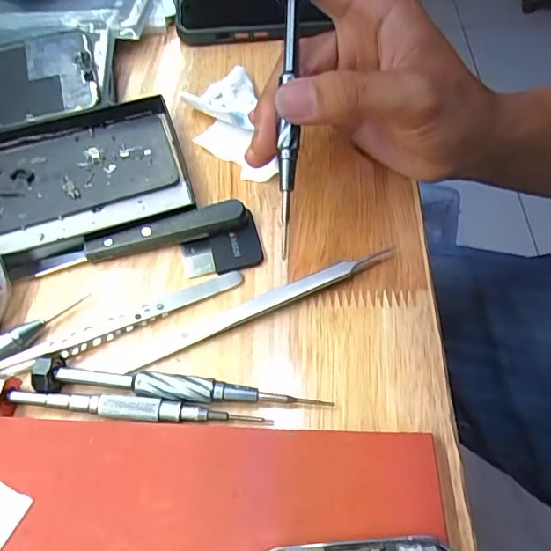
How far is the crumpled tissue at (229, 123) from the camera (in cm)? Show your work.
Edges: (231, 70), (267, 182)
True size ≈ 7.2 cm
Size in pixels = √((267 - 231)² + (182 - 70)²) = 118 px
Focal length ≈ 490 px
Distance from the camera = focal length · true size / size in pixels = 490 · 7.2 / 118 = 29.9 cm
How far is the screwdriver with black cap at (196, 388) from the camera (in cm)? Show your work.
Edges: (30, 382), (335, 403)
True size ≈ 13.1 cm
Size in pixels = √((335 - 30)² + (403 - 382)²) = 306 px
Distance from the camera = focal length · true size / size in pixels = 490 · 13.1 / 306 = 21.0 cm
